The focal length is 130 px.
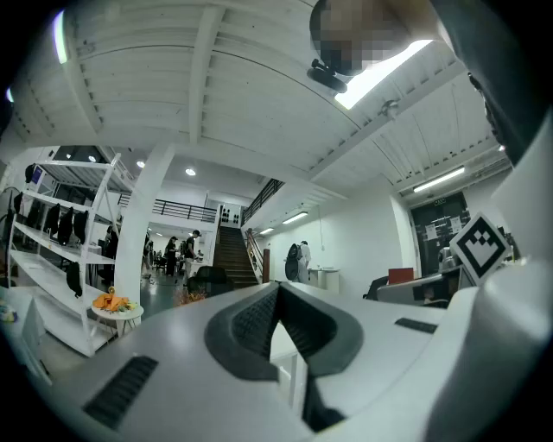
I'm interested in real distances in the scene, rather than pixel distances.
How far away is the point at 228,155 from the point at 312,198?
2371 mm

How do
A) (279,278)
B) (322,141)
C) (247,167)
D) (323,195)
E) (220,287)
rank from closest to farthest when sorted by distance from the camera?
1. (220,287)
2. (322,141)
3. (247,167)
4. (323,195)
5. (279,278)

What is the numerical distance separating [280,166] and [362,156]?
1.43m

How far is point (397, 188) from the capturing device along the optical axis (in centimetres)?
250.5

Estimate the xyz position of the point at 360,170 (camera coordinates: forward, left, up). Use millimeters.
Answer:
(2212, -1633, 997)

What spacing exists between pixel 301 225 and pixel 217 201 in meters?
5.51

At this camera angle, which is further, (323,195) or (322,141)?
(323,195)

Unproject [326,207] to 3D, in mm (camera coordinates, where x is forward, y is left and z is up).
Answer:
(3534, -1376, 386)

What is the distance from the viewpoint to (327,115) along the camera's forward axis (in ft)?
4.18

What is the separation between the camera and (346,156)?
1690 millimetres

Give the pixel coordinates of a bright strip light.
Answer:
[390,69]

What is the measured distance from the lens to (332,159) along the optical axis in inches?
72.70

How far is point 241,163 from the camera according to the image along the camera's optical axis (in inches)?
72.36

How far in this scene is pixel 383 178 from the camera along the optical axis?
2222 millimetres

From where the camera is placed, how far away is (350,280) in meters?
2.55

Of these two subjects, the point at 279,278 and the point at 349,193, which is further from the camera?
the point at 279,278

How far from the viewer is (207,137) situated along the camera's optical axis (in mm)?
1588

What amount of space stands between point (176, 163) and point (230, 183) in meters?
2.95
